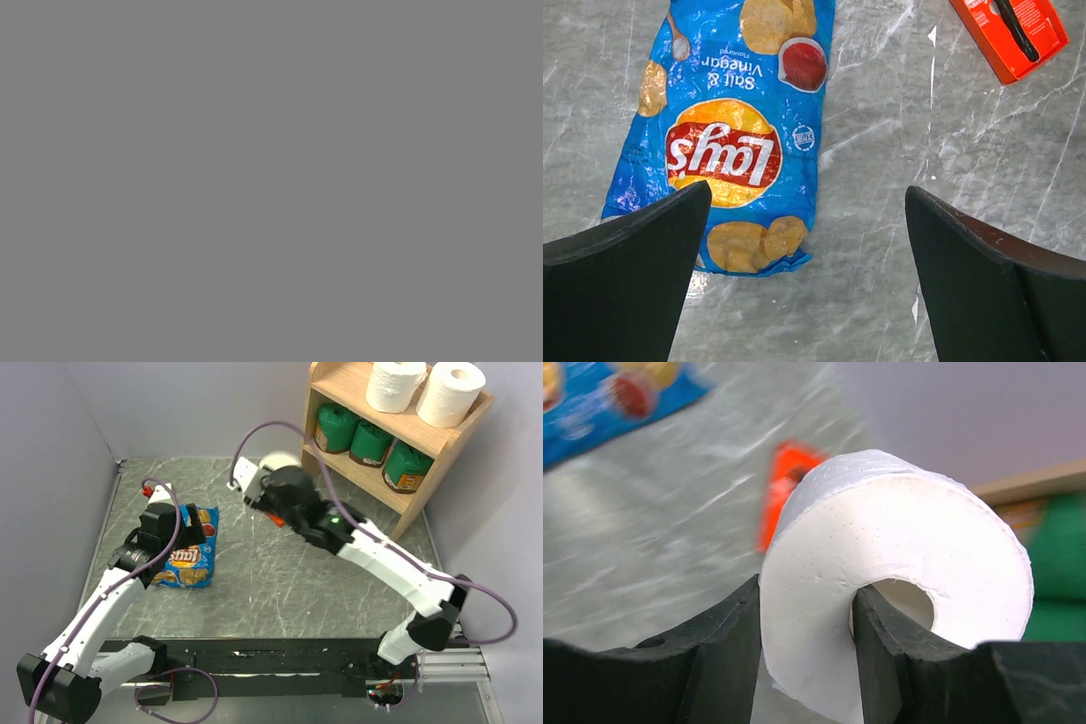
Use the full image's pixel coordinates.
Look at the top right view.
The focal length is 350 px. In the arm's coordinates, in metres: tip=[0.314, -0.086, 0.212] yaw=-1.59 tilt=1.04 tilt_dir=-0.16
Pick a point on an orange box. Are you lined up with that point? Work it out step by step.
Orange box: pixel (998, 4)
Where the gripper would land if lowered vertically: (769, 197)
Error right in the image ≈ 0.259 m
Error up in the image ≈ 0.226 m
Image right, in the arm's axes = (cos(yaw), sin(yaw)) = (cos(-1.59), sin(-1.59)) = (-0.019, -1.000)
Image up, in the arm's axes = (-sin(yaw), cos(yaw)) = (1.000, -0.019)
Move = error right × image right + error up × image up = 0.259 × (-0.019, -1.000) + 0.226 × (1.000, -0.019) = (0.221, -0.263) m
Goal = tip + move = (0.314, -0.086) + (0.221, -0.263) = (0.535, -0.349) m
Length of the move = √(0.221² + (-0.263)²) = 0.344 m
Lined up (within 0.02 m)? 0.344 ≥ 0.02, so no
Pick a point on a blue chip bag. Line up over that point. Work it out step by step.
Blue chip bag: pixel (728, 104)
Where the gripper would land if lowered vertically: (769, 197)
Error right in the image ≈ -0.040 m
Error up in the image ≈ 0.079 m
Image right, in the arm's axes = (cos(yaw), sin(yaw)) = (cos(-1.59), sin(-1.59)) = (-0.019, -1.000)
Image up, in the arm's axes = (-sin(yaw), cos(yaw)) = (1.000, -0.019)
Move = error right × image right + error up × image up = -0.040 × (-0.019, -1.000) + 0.079 × (1.000, -0.019) = (0.080, 0.038) m
Goal = tip + move = (0.314, -0.086) + (0.080, 0.038) = (0.394, -0.048) m
Length of the move = √(0.080² + 0.038²) = 0.089 m
Lined up before the move (within 0.02 m)? 0.089 ≥ 0.02, so no
